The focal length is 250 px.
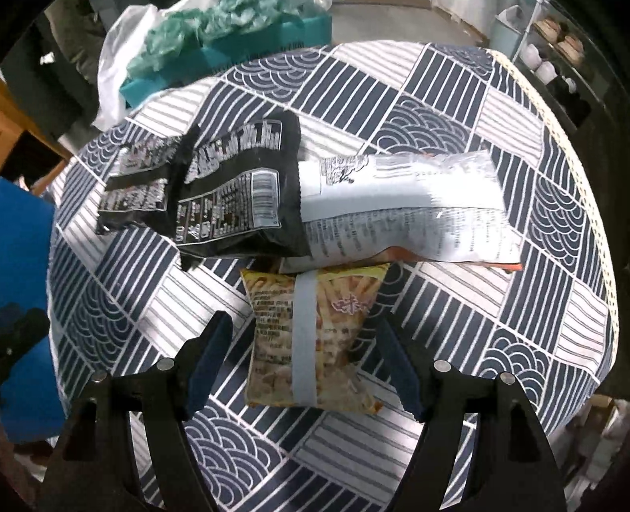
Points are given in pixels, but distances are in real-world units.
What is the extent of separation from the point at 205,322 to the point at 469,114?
0.930ft

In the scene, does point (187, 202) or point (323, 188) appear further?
point (187, 202)

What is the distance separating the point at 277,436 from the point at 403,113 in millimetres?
262

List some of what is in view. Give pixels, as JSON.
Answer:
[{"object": "pale blue band", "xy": [310, 335]}, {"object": "white-and-clear long snack packet", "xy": [405, 211]}]

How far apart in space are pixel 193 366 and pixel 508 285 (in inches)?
7.80

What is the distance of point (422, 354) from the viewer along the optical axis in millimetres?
81

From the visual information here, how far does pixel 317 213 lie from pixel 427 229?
0.054m

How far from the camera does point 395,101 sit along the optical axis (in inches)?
6.97

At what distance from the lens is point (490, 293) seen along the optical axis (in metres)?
0.142

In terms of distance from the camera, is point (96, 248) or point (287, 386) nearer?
point (287, 386)

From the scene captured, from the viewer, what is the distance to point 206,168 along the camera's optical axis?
13.6 cm

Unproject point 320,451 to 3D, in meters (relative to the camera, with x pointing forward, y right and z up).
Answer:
(0.120, 0.005, -0.123)

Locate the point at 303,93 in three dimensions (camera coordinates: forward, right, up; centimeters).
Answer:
(17.9, -0.8, 14.0)

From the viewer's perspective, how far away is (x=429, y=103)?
0.576ft

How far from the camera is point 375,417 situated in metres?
0.126

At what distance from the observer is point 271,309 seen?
104mm

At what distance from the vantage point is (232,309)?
156 millimetres

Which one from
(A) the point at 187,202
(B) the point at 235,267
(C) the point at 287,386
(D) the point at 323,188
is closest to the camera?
(C) the point at 287,386
